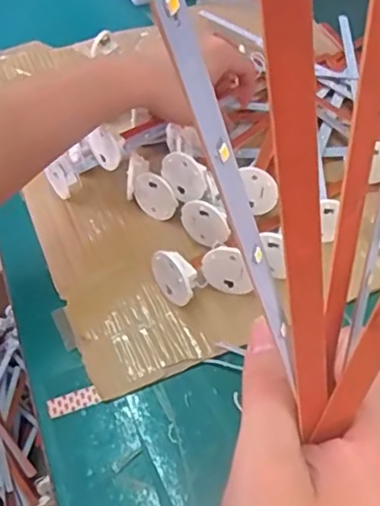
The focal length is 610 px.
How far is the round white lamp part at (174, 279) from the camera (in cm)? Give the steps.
Edges: (175, 251), (175, 306)
True size ≈ 3.6 cm
Size in the image = 306 - 251 = 55 px
Distance = focal length · true size / size in the image = 610 · 3.6 / 55 = 39.9 cm
